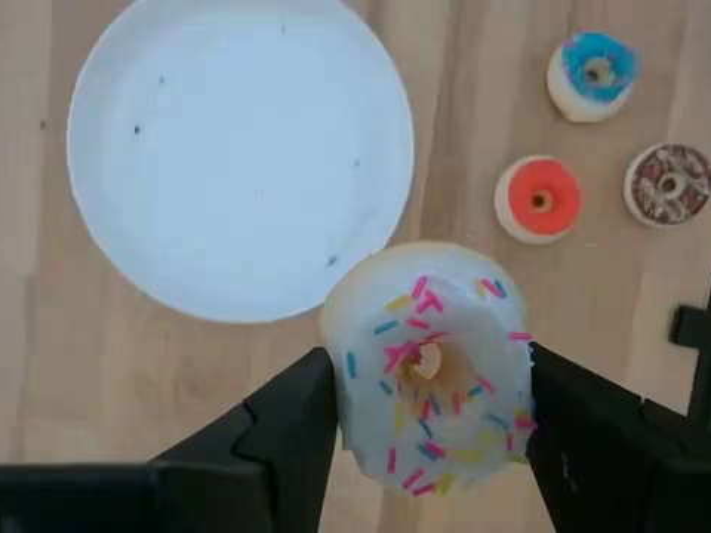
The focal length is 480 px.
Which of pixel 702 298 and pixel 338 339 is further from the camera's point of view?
pixel 702 298

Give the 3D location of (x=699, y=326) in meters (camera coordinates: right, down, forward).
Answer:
(0.207, 0.036, 0.277)

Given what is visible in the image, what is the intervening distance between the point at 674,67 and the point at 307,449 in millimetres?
318

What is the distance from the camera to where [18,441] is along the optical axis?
30.4cm

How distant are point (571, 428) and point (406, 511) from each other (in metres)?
0.26

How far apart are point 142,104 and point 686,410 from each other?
1.241 ft

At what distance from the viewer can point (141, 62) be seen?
0.28 m

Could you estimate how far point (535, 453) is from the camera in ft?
0.29

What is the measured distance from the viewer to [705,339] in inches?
10.89

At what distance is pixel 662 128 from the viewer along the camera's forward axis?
0.28m

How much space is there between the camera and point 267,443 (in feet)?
0.21

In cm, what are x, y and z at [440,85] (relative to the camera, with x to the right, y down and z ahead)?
(5.1, -10.7, 28.3)

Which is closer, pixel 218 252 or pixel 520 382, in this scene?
pixel 520 382

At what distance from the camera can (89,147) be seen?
0.28 m

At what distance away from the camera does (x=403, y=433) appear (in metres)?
0.09

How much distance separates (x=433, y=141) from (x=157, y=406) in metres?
0.23
